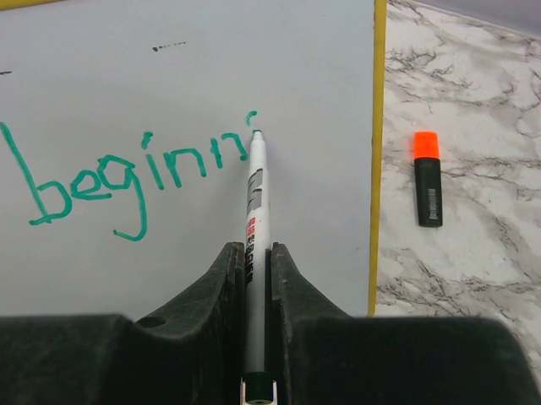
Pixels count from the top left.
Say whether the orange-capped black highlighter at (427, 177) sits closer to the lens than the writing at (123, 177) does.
No.
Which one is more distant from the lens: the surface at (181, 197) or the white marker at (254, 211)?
surface at (181, 197)
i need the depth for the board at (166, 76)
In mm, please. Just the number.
170
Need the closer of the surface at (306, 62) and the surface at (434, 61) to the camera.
surface at (306, 62)
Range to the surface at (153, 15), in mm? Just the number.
157
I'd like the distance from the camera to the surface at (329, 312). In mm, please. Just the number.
78
